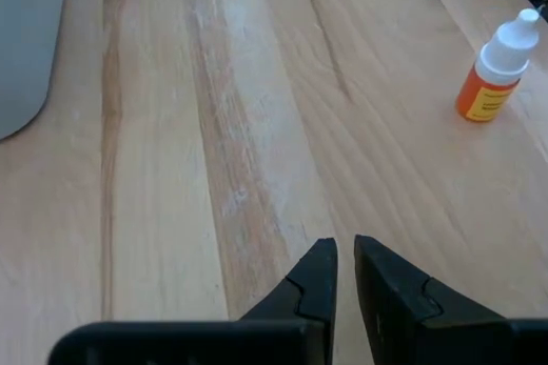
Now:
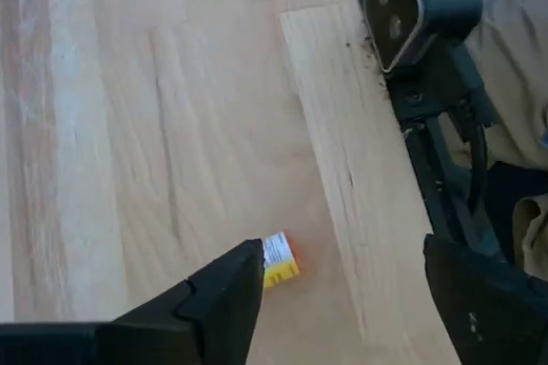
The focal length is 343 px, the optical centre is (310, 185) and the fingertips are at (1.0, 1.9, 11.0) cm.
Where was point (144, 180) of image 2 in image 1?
[310, 58]
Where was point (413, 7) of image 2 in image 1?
out of view
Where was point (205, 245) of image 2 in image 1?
[372, 96]
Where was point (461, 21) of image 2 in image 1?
out of view
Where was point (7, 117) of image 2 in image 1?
[187, 23]
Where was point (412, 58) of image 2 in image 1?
out of view
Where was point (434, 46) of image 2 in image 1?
out of view
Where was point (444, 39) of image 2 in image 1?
out of view
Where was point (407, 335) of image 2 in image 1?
out of view
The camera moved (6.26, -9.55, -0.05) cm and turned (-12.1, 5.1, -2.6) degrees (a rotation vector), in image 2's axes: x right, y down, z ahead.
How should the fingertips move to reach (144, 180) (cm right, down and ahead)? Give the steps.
In image 1: (310, 58)
Lens distortion: small
With the camera's turn undone = (310, 58) rotated by (12.1, -5.1, 2.6) degrees = (286, -34)
Disparity in y = -34 − 180 = -214 px
Pixels from centre = -34 − 185 = -219 px
Depth = (focal length × move down − pixels from centre × move ahead) / disparity = (343 × (-9.55) − (-219) × (-0.05)) / (-214) = (-3275.65 − 10.95) / (-214) = -3286.6 / (-214) = 15.4 cm
Right of the camera = (x − centre x) × depth / focal length = (144 − 310) × 15.4 / 343 = -7.5 cm
Down from the camera = (y − centre y) × depth / focal length = (180 − 185) × 15.4 / 343 = -0.2 cm
Offset = (right, down, depth) − fingertips = (-7.5, -0.2, 15.4) − (1.0, 1.9, 11.0) = (-8.5, -2.1, 4.4) cm
If I closed now, would that point be between the fingertips? no
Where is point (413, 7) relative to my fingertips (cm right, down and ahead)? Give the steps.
In image 1: out of view, so can't triangulate
Depth ≈ 12.3 cm
Right of the camera = (x − centre x) × depth / focal length = (413 − 310) × 12.3 / 343 = 3.7 cm
Down from the camera = (y − centre y) × depth / focal length = (7 − 185) × 12.3 / 343 = -6.4 cm
Offset = (right, down, depth) − fingertips = (3.7, -6.4, 12.3) − (1.0, 1.9, 11.0) = (2.7, -8.3, 1.3) cm
If I closed now, would that point be between the fingertips? no
